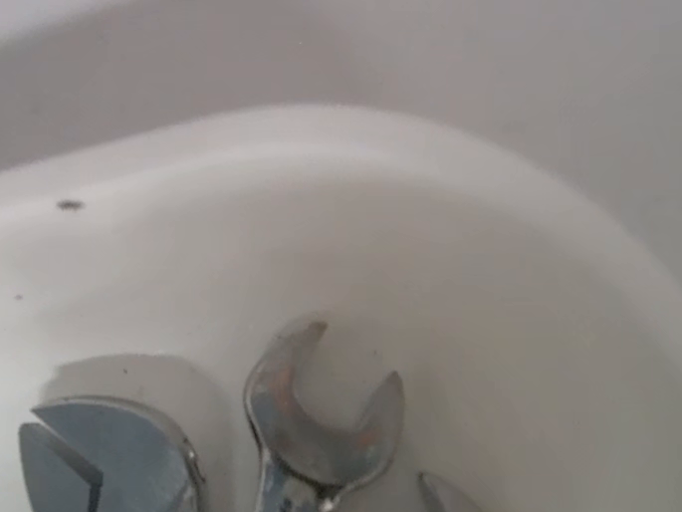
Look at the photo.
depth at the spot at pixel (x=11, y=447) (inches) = 5.0
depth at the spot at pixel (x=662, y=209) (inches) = 5.8
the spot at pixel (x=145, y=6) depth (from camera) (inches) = 6.1
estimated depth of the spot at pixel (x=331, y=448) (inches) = 5.0
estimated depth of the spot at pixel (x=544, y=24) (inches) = 6.1
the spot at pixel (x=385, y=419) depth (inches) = 5.2
